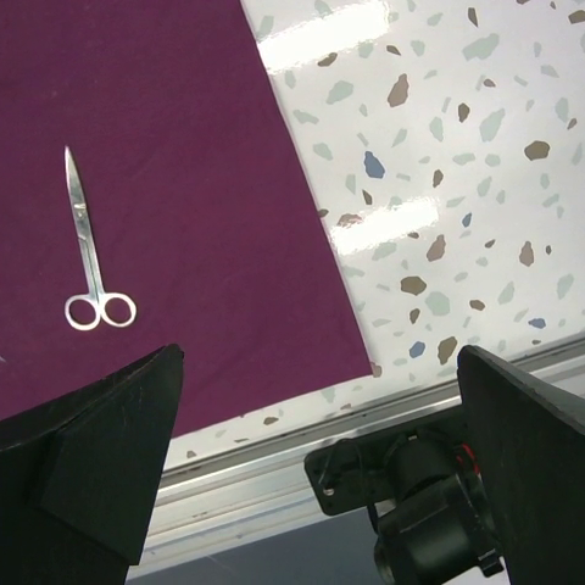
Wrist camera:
From the fingertips, the distance to the purple cloth at <152, 88> comes to 25.9 cm.
